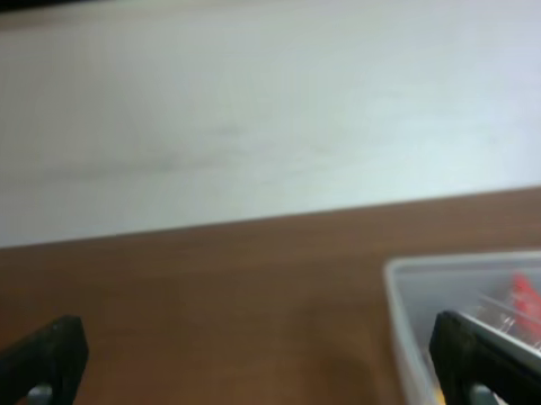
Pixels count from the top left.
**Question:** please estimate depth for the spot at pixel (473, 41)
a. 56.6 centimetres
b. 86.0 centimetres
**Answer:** a.

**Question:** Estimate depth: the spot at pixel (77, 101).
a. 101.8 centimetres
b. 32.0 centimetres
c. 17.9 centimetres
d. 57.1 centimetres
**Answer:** d.

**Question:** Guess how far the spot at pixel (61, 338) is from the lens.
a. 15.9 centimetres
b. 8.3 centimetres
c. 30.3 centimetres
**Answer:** b.

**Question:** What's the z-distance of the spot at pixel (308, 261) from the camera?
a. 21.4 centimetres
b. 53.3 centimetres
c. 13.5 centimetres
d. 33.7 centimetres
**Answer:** b.

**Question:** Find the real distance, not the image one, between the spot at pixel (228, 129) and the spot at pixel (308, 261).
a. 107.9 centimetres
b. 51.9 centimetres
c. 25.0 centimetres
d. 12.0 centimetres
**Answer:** c.

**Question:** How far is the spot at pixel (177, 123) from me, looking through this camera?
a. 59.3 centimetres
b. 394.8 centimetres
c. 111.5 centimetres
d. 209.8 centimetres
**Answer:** a.

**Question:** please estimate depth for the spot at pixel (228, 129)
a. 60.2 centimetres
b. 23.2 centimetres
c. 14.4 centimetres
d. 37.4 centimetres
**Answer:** a.

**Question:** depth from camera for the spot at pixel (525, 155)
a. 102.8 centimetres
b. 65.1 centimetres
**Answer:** b.

